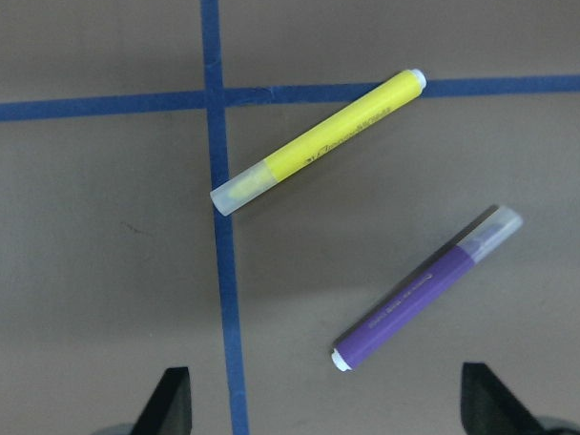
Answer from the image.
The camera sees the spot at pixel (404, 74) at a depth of 0.236 m.
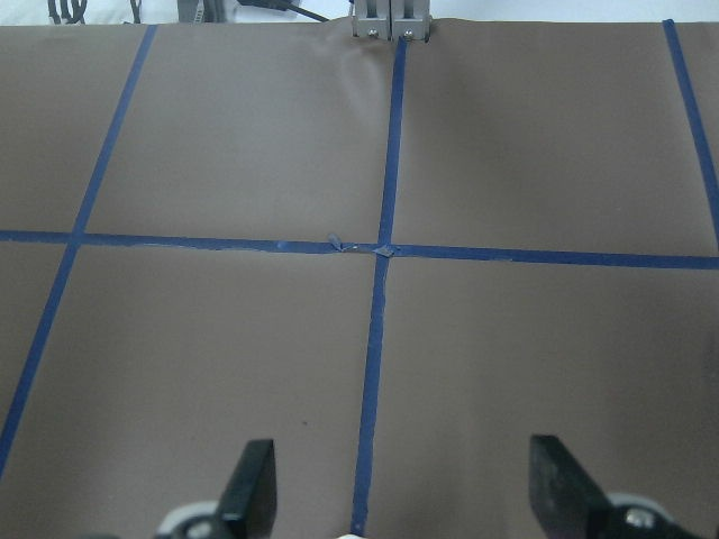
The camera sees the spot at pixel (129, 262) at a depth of 0.402 m.
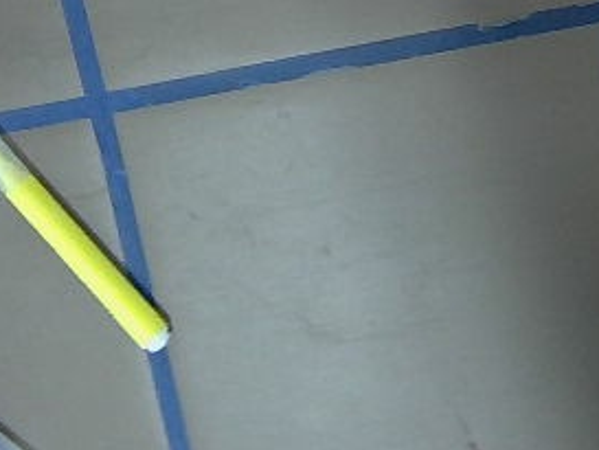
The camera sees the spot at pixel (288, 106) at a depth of 0.461 m.
